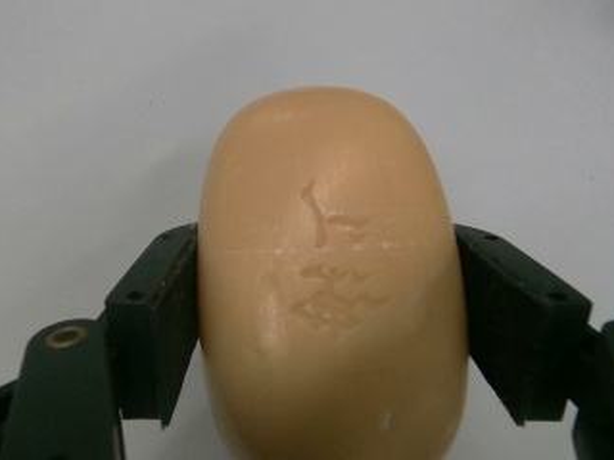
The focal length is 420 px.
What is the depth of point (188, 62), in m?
0.171
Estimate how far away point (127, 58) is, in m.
0.171
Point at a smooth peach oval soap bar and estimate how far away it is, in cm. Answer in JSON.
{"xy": [332, 290], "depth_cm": 7.4}
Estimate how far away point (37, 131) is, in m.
0.158
